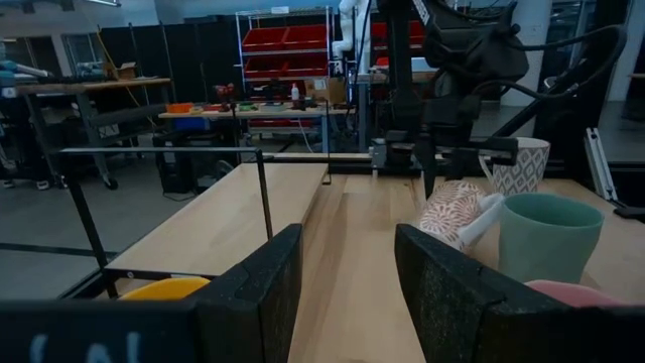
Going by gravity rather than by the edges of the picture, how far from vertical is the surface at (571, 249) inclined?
9 degrees
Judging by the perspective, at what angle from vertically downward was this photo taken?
70 degrees
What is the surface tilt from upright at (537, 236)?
9 degrees
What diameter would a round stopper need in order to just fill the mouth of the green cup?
8.2 centimetres
